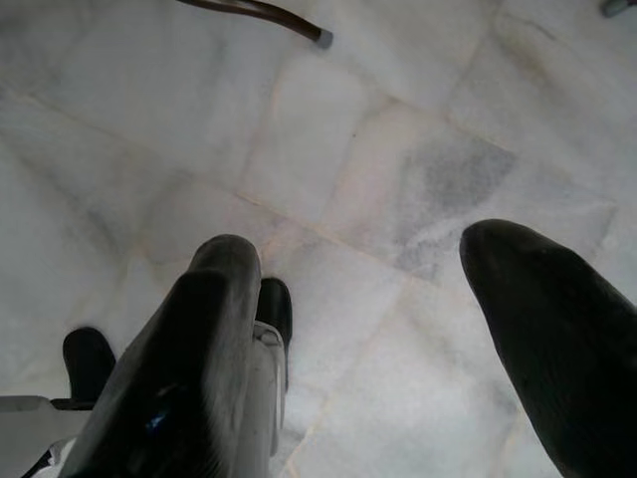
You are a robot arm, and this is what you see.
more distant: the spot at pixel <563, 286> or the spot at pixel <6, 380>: the spot at pixel <6, 380>
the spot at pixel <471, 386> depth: 63.1 centimetres
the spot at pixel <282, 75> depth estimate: 64.3 centimetres
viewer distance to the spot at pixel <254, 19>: 64.4 centimetres
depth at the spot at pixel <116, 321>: 63.1 centimetres
